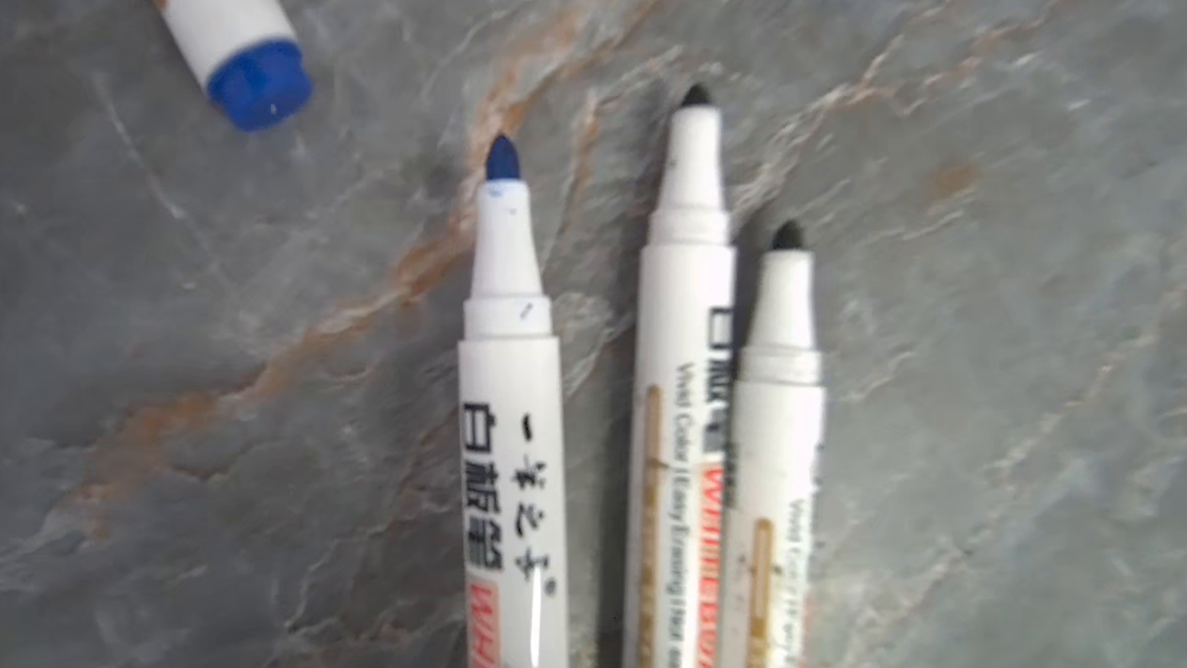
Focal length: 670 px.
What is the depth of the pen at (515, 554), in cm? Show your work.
Real size ≈ 1.3 cm
Edges: (465, 556), (565, 553)
Size in pixels = √((565 − 465)² + (556 − 553)²) = 100 px
Distance from the camera = focal length × real size / size in pixels = 670 × 1.3 / 100 = 8.7 cm
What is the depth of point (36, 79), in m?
0.093
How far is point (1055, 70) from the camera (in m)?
0.119
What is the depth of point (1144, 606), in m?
0.128
